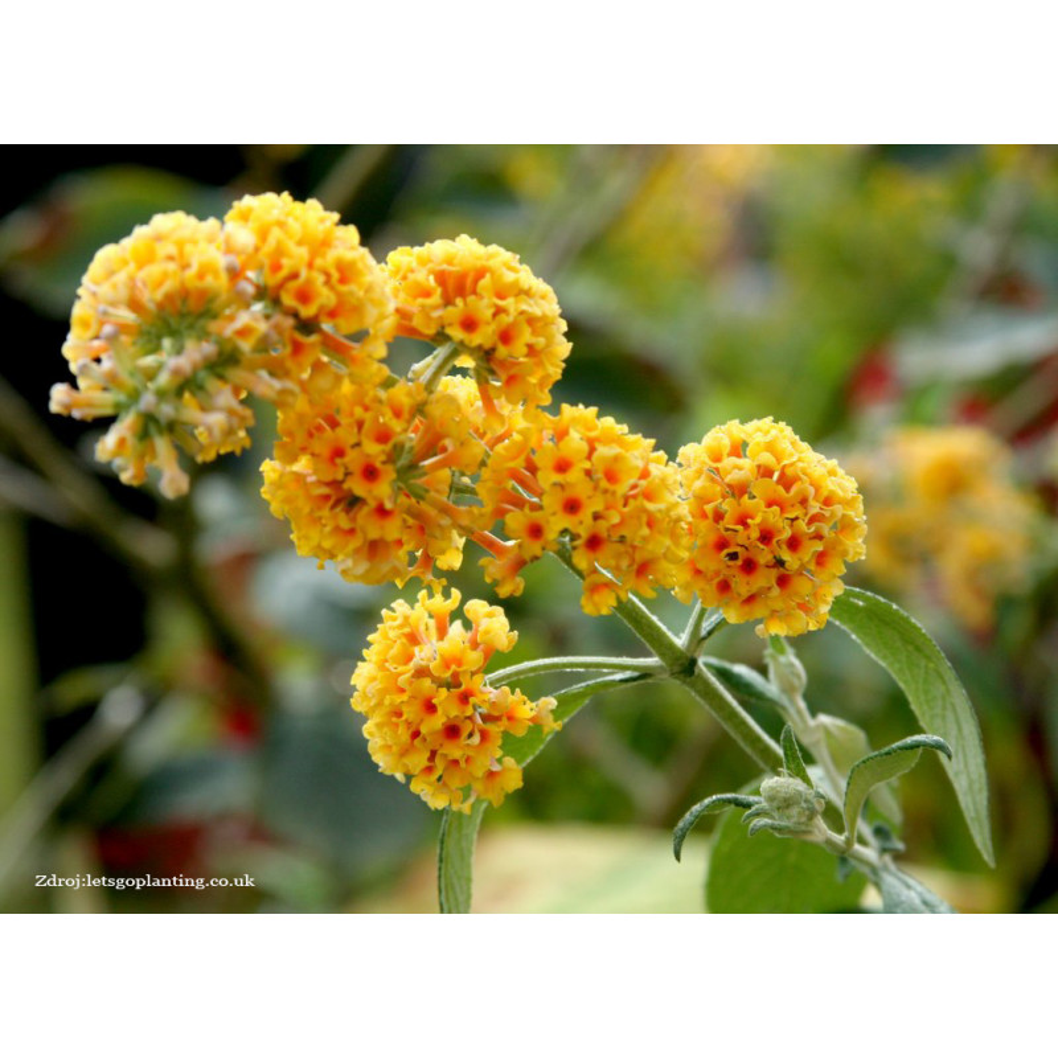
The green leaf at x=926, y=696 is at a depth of 22.5 cm.
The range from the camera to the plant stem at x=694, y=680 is 21.6 cm.
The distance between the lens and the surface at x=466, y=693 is 21.2 cm.
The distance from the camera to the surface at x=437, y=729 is 20.9 cm.
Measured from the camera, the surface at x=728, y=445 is 21.5 cm away.
